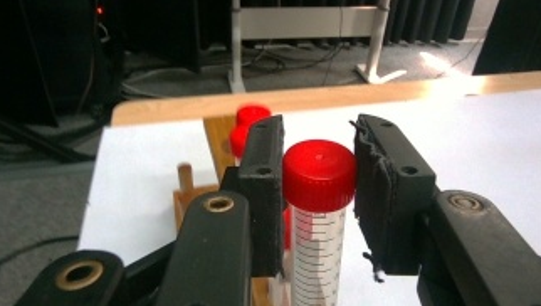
Query: Along the viewing direction, how far away is the red-capped tube seen at (316, 217)?
(A) 10 cm
(B) 20 cm
(C) 5 cm
(D) 41 cm
Result: (A)
Query: Of the point at (37, 19) and the point at (276, 71), which is a longer way from the camera?
(A) the point at (276, 71)
(B) the point at (37, 19)
Result: (A)
Query: For the point at (91, 175) and the point at (357, 61), which is farther from the camera?
(A) the point at (91, 175)
(B) the point at (357, 61)
Result: (B)
Query: Give the depth of the point at (267, 9) relative to the camera.
(A) 169 cm
(B) 272 cm
Result: (A)
Query: Estimate how far from the lens the point at (29, 165) is.
(A) 389 cm
(B) 227 cm
(C) 133 cm
(D) 78 cm
Result: (C)
Query: Checking: how far is the point at (276, 29) from my camera right now?
(A) 93 cm
(B) 49 cm
(C) 176 cm
(D) 335 cm
Result: (C)
Query: How far is the point at (29, 165) located from the red-capped tube seen at (316, 217)?
(A) 97 cm
(B) 150 cm
Result: (B)
Query: Roughly how far is the point at (357, 61) from the point at (267, 9) in the actual scene?
(A) 152 cm
(B) 313 cm
(C) 74 cm
(D) 645 cm
Result: (C)
